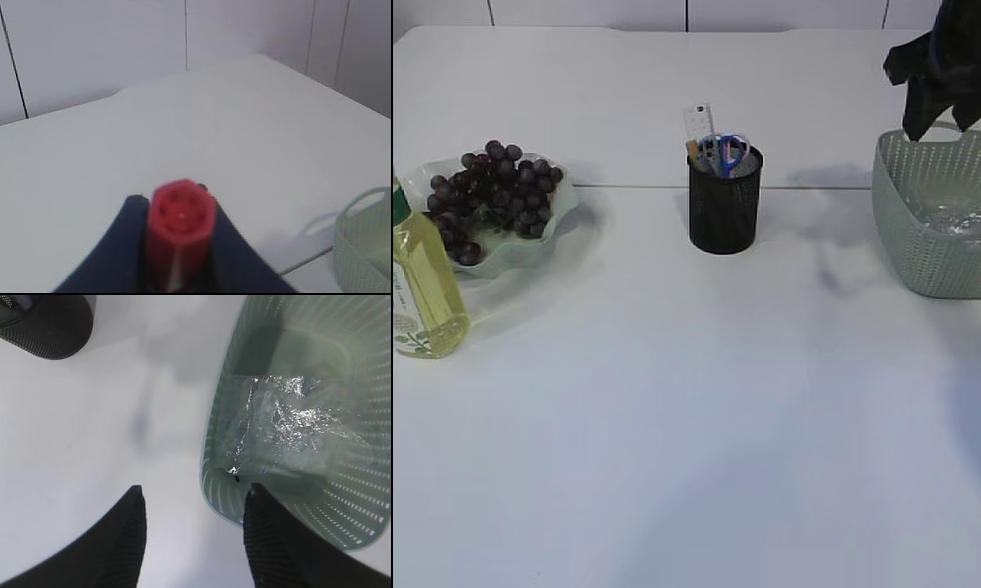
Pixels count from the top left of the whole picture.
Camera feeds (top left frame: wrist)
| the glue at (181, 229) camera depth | 7.8 cm |
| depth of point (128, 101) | 94.4 cm |
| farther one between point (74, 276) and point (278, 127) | Point (278, 127) |
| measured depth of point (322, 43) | 119.5 cm |
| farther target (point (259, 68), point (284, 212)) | Point (259, 68) |
